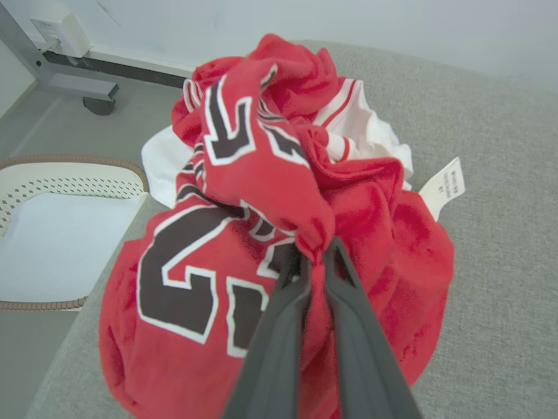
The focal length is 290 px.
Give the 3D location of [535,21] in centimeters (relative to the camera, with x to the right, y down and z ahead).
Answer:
(37.7, -27.8, 36.6)

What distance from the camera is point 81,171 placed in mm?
500

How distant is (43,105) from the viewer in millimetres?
693

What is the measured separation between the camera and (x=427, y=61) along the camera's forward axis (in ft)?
0.852

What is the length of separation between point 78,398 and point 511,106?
35.6 cm

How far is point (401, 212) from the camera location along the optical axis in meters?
0.135

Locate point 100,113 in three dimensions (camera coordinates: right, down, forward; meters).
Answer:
(-0.413, -0.223, 0.697)

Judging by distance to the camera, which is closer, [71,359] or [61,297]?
[71,359]

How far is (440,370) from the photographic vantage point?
0.433 ft

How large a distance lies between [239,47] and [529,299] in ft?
2.056

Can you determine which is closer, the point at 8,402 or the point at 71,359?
the point at 71,359

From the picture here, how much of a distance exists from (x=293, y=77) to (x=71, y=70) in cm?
79.9

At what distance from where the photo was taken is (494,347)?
133 millimetres

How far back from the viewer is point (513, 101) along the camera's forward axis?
0.220 meters

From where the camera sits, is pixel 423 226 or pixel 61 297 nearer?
pixel 423 226

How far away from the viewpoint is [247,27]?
0.543 meters

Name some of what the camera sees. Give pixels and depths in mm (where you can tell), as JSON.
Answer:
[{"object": "garment", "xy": [241, 233]}, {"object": "white laundry basket", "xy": [26, 227], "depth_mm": 518}]

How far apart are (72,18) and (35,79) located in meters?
0.158
